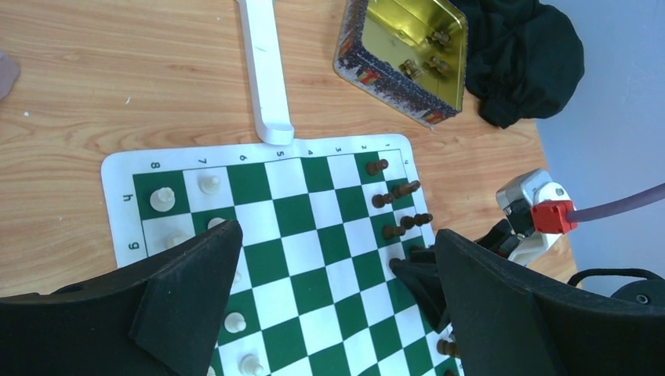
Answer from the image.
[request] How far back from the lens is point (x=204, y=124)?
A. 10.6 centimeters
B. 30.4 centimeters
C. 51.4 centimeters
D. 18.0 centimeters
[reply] B
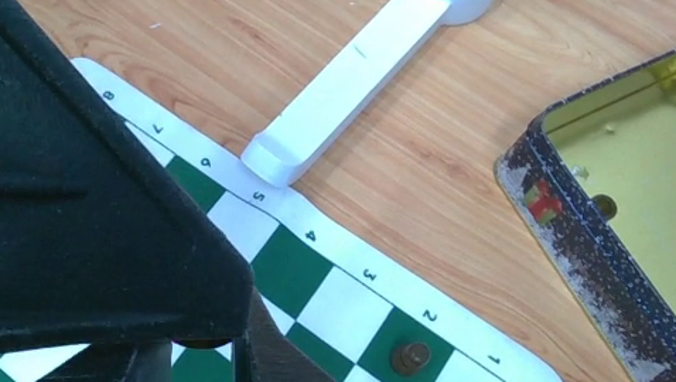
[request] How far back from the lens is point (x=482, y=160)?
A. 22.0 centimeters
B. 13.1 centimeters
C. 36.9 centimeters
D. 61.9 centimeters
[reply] C
